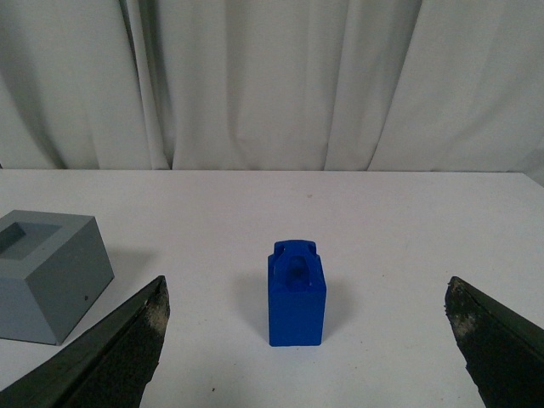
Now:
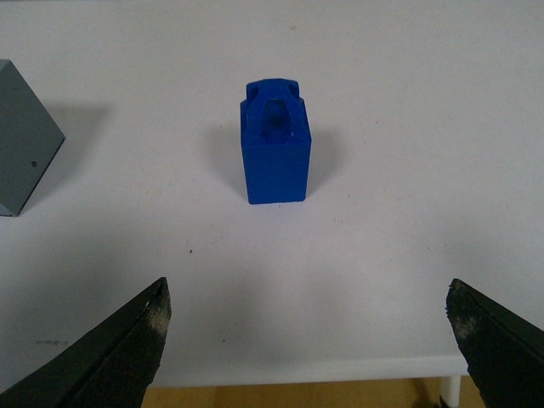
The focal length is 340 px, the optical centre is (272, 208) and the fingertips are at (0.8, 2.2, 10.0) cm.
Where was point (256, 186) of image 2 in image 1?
[277, 329]
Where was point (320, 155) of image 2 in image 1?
[334, 303]
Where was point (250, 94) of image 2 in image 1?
[277, 251]
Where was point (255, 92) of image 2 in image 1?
[281, 249]
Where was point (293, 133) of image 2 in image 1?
[311, 283]
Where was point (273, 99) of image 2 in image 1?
[295, 255]
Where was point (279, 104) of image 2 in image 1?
[300, 259]
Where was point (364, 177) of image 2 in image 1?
[374, 325]
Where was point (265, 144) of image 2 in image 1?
[288, 291]
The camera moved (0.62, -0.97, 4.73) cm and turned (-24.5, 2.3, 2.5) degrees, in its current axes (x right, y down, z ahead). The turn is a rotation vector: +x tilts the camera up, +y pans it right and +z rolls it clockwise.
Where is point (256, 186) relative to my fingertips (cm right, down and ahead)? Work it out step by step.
Same point in image 1: (277, 329)
Lens distortion: small
Corrected for the turn = (277, 329) rotated by (24.5, -2.3, -2.5) degrees = (265, 179)
Disparity in x = 265 - 256 = 9 px, too small to triangulate
Estimated depth: about 25.3 cm
Right of the camera = (x - centre x) * depth / focal length = (256 - 272) * 25.3 / 340 = -1.2 cm
Down from the camera = (y - centre y) * depth / focal length = (186 - 208) * 25.3 / 340 = -1.6 cm
From the fingertips = (right, down, depth) - fingertips = (-1.2, -1.6, 25.3) - (0.8, 2.2, 10.0) = (-2.0, -3.8, 15.3) cm
If I closed now, would that point be between the fingertips? no
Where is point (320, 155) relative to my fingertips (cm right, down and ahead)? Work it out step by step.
Same point in image 1: (334, 303)
Lens distortion: small
Corrected for the turn = (334, 303) rotated by (24.5, -2.3, -2.5) degrees = (319, 152)
Disparity in y = 152 - 155 = -3 px, too small to triangulate
Estimated depth: about 29.9 cm
Right of the camera = (x - centre x) * depth / focal length = (320 - 272) * 29.9 / 340 = 4.2 cm
Down from the camera = (y - centre y) * depth / focal length = (155 - 208) * 29.9 / 340 = -4.7 cm
From the fingertips = (right, down, depth) - fingertips = (4.2, -4.7, 29.9) - (0.8, 2.2, 10.0) = (3.4, -6.9, 19.9) cm
If I closed now, would that point be between the fingertips? no
